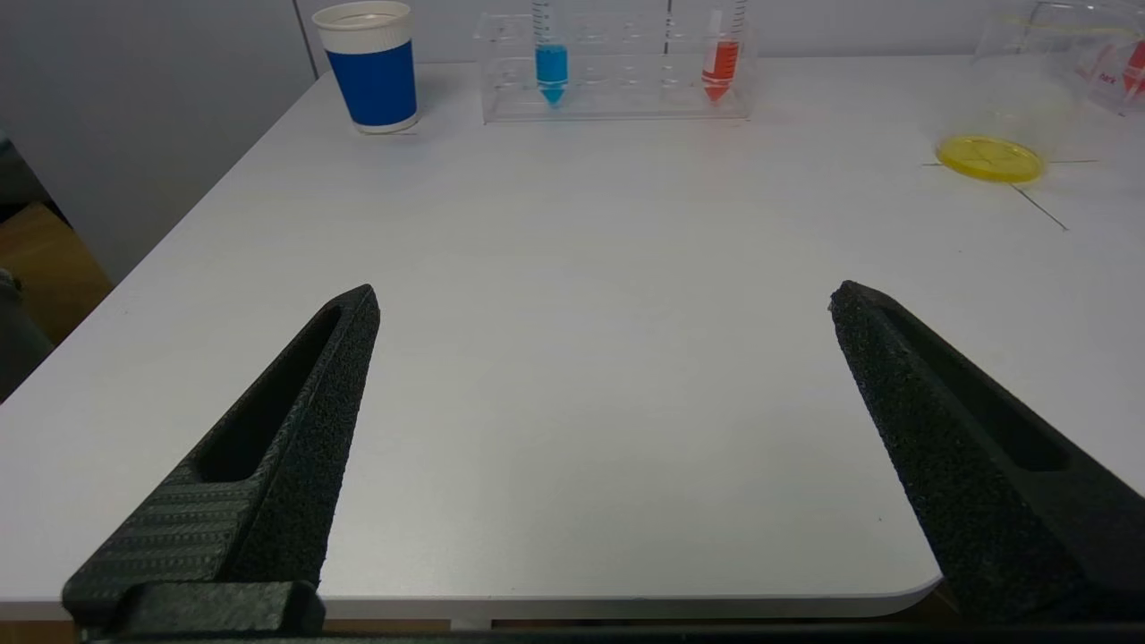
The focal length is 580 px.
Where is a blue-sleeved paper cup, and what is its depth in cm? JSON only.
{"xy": [363, 28], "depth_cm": 43.9}
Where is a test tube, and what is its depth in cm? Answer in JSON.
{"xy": [550, 47], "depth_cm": 50.1}
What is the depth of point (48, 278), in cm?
159.6
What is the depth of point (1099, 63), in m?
0.542
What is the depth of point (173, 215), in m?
0.888
